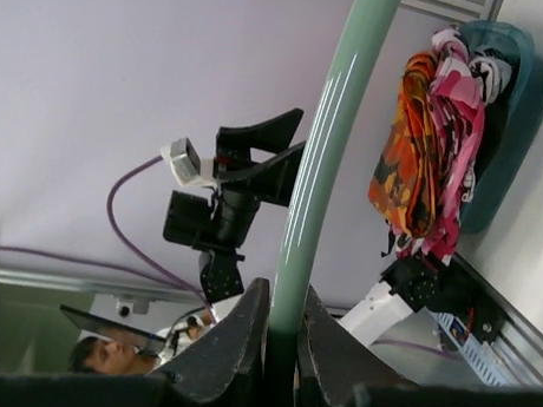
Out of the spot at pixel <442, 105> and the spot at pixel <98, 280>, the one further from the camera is the spot at pixel <98, 280>.
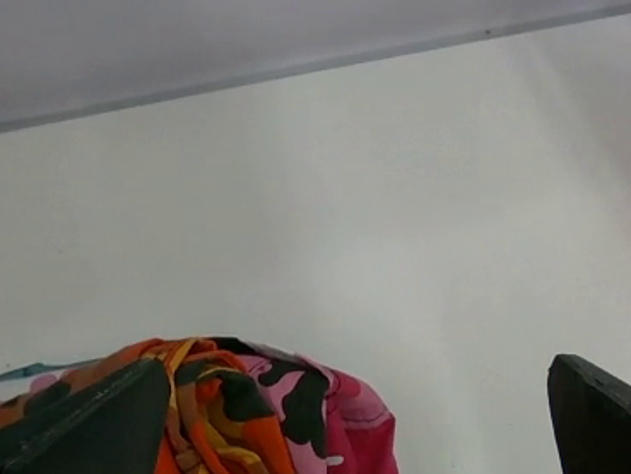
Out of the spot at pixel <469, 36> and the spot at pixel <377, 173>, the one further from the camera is the spot at pixel <469, 36>.
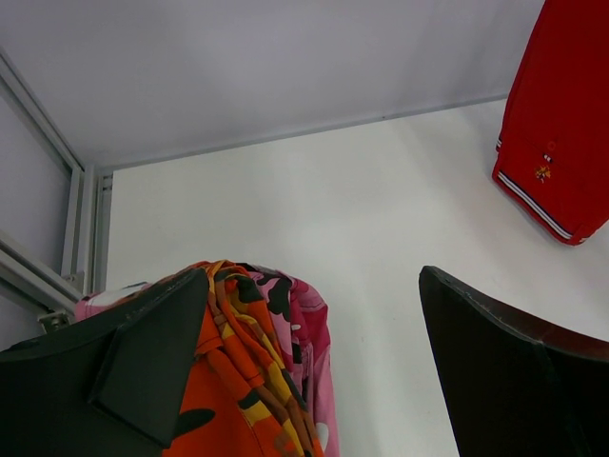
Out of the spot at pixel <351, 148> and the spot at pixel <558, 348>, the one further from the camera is the spot at pixel <351, 148>.
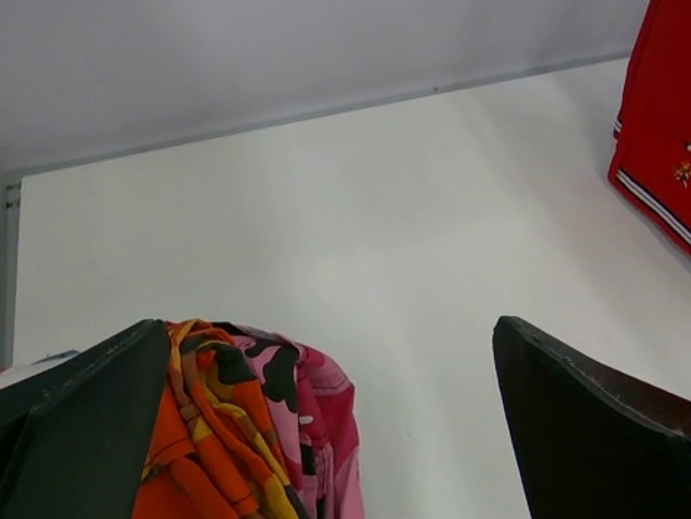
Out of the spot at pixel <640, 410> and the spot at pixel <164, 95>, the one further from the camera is the spot at pixel <164, 95>.
